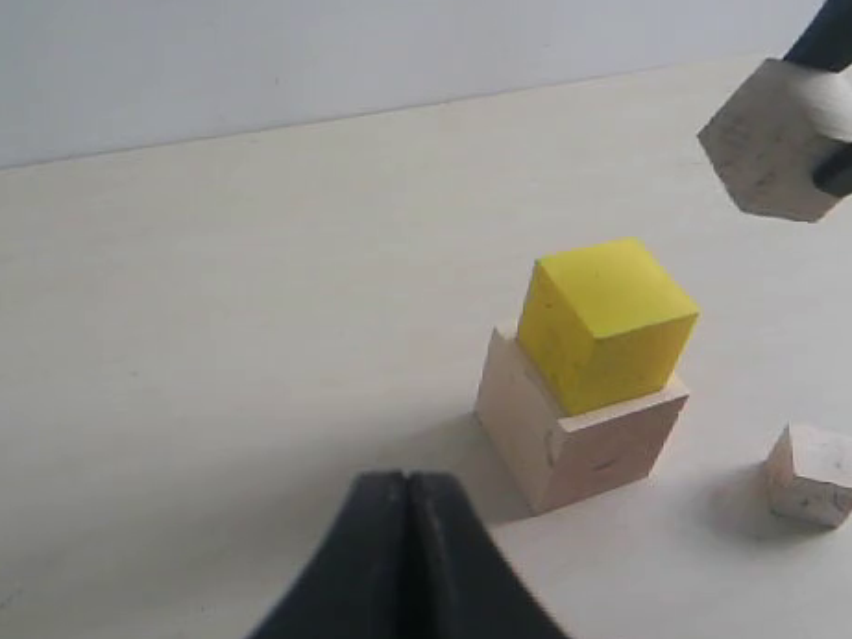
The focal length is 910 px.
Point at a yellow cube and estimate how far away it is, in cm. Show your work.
Pixel: (607, 320)
Edges: (522, 346), (690, 298)
Size in pixels = √((690 - 522)² + (346 - 298)²) = 175 px
True size ≈ 9.1 cm
Depth = focal length · true size / size in pixels = 910 · 9.1 / 175 = 47.3 cm
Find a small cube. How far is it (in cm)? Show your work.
Pixel: (812, 468)
Edges: (805, 519), (827, 433)
Size in pixels = √((827 - 805)² + (519 - 433)²) = 89 px
True size ≈ 5.1 cm
Depth = focal length · true size / size in pixels = 910 · 5.1 / 89 = 52.1 cm
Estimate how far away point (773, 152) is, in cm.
37.3
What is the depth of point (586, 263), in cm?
46.2
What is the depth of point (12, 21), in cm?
61.6
